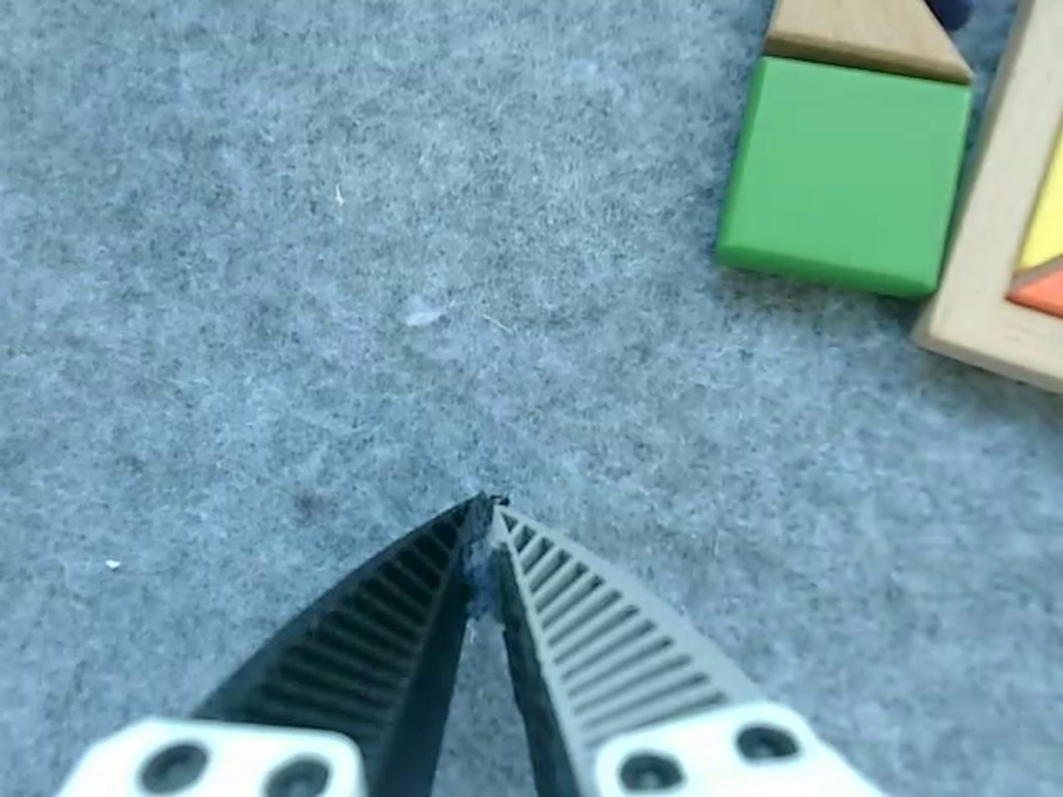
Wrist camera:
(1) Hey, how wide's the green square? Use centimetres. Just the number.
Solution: 3.4
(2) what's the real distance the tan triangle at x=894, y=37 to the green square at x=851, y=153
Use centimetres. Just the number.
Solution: 2.1
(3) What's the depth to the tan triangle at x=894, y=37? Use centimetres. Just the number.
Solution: 12.3
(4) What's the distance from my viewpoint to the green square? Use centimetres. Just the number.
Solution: 12.2
